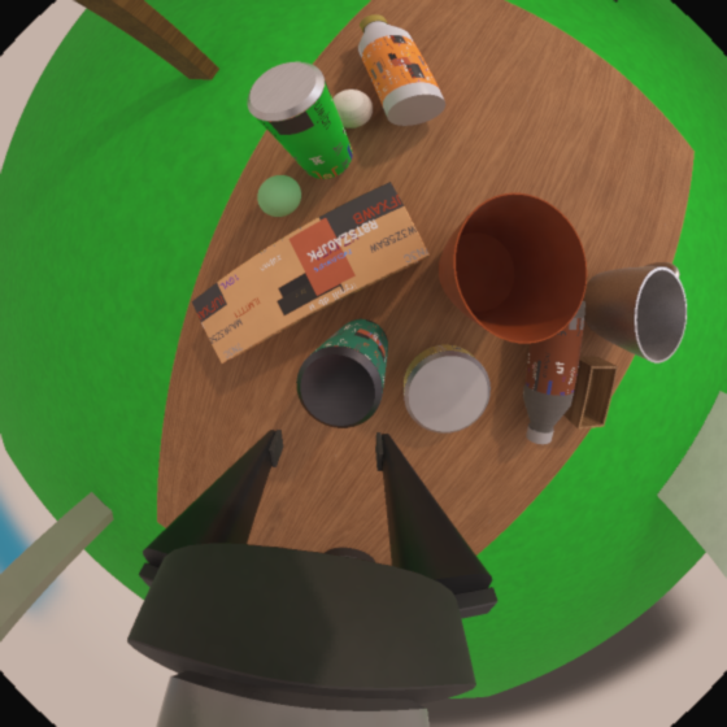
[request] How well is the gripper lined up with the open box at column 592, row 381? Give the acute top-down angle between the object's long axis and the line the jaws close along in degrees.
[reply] 87°.
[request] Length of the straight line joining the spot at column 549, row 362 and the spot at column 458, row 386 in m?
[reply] 0.091 metres.
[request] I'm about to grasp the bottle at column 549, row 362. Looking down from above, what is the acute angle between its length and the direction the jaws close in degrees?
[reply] 88°.
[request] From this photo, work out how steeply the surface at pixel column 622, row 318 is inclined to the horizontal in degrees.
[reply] 89°.
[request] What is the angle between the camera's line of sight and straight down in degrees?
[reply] 17°.
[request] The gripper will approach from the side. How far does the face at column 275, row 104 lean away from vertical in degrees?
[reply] 90°.
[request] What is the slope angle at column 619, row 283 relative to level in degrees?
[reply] 88°.
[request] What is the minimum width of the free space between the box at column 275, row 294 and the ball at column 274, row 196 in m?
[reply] 0.030 metres.
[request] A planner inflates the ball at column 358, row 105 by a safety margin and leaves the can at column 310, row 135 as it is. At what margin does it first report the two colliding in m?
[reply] 0.007 metres.
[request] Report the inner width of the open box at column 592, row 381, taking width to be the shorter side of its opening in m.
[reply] 0.035 metres.
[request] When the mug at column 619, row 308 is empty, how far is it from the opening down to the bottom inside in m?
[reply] 0.089 metres.
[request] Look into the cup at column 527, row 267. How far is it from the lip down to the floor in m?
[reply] 0.115 metres.
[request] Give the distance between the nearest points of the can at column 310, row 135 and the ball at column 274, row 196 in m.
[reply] 0.014 metres.
